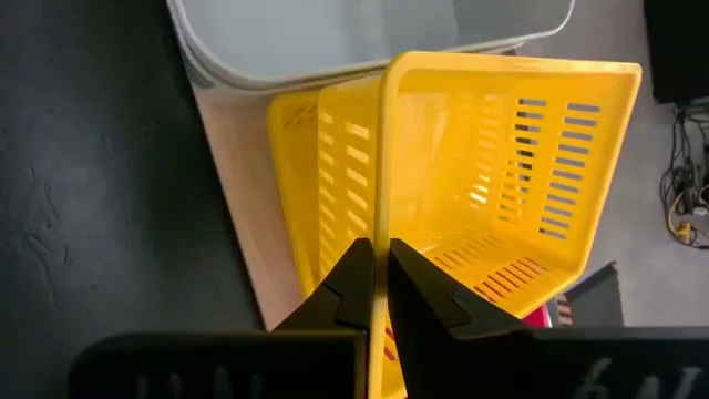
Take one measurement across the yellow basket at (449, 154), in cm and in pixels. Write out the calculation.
Real span ≈ 17.9 cm
Edges: (294, 250), (609, 179)
Apparent span = √((609 − 294)² + (250 − 179)²) = 323 px
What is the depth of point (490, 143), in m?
0.23
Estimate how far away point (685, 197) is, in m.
2.07
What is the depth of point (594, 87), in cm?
18.3
